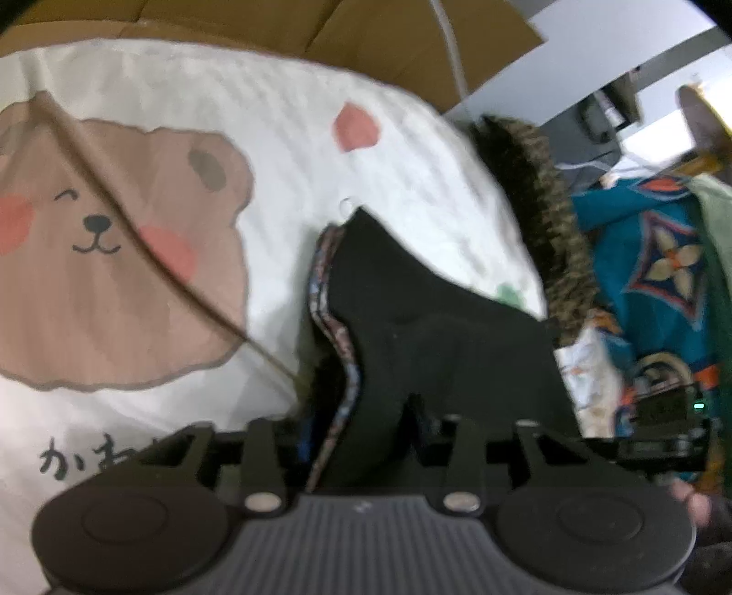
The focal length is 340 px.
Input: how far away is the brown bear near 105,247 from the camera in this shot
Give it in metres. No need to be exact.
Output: 0.12 m
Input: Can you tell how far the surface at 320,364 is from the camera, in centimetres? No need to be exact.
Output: 18 cm
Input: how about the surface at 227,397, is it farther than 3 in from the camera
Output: Yes
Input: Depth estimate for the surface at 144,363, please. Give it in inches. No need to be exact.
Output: 5 in
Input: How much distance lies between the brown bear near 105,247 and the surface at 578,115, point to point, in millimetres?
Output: 980 mm
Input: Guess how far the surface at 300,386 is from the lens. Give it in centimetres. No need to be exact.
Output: 17 cm
